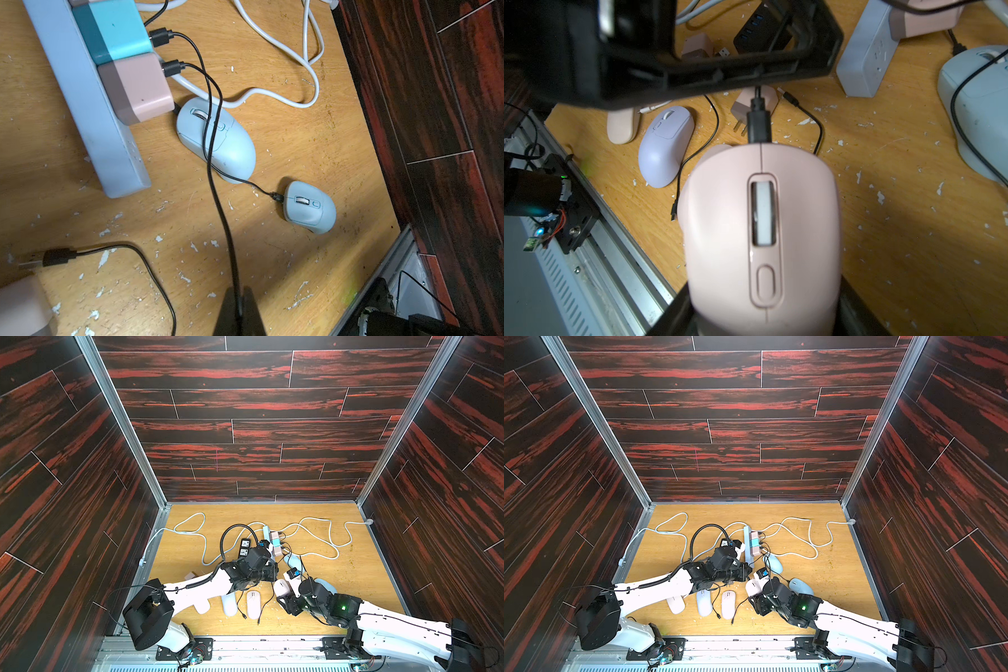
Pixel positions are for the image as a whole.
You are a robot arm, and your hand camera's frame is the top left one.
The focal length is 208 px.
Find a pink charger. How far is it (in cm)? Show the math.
Location: (140, 88)
Endpoints: (109, 98), (164, 76)
Span in the image = sqrt((164 - 109)^2 + (98 - 76)^2) = 59 px
True span: about 4.4 cm
Distance = focal length * true span / span in the image = 208 * 4.4 / 59 = 15.5 cm
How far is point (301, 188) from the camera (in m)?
0.29
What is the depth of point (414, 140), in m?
0.47
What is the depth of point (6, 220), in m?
0.15
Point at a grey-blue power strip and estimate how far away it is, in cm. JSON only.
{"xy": [81, 97], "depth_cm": 14.5}
